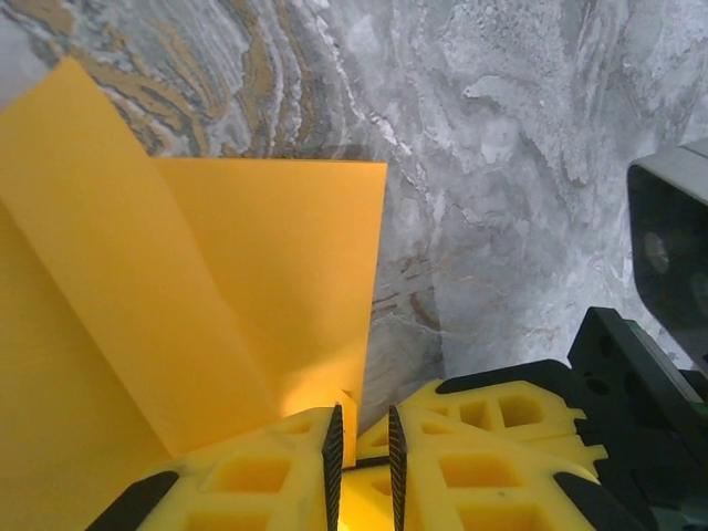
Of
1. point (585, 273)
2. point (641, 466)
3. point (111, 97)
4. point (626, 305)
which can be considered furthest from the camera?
point (626, 305)

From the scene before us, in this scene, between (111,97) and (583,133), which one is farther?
(583,133)

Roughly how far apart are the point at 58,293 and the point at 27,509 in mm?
35

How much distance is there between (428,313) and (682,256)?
2.66 inches

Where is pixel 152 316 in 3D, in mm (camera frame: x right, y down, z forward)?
(-35, 9, 73)

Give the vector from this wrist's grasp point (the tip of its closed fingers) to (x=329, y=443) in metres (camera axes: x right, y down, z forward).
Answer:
(-0.006, -0.005, -0.021)

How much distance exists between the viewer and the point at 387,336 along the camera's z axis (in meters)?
0.125

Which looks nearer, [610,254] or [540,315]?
[540,315]

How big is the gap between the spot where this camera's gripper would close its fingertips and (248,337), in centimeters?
3.2

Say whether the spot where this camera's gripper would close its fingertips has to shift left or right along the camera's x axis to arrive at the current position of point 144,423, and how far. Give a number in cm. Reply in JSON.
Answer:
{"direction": "left", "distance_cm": 4.1}

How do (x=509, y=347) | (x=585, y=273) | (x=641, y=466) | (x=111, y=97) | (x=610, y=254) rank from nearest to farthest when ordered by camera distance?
(x=111, y=97) < (x=641, y=466) < (x=509, y=347) < (x=585, y=273) < (x=610, y=254)

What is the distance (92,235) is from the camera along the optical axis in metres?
0.064

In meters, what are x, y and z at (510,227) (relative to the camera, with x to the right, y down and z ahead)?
(0.057, -0.015, 0.164)

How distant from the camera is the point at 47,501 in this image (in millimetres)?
69

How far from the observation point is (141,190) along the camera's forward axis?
0.067m

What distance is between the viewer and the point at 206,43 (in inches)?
2.76

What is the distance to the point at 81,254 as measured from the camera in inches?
2.51

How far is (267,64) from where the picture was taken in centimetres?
7.9

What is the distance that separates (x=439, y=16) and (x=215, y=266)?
83 millimetres

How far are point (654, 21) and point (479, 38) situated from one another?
173 mm

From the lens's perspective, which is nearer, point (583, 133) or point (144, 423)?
point (144, 423)

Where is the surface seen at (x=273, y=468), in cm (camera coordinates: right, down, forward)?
(-1.4, 3.3, 7.0)

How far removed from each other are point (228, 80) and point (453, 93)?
0.068 meters

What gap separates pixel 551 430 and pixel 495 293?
68 mm

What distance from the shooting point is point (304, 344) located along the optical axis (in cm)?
10.0

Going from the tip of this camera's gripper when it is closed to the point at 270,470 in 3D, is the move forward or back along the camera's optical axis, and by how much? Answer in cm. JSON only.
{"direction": "back", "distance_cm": 2.3}

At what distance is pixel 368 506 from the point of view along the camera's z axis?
105mm
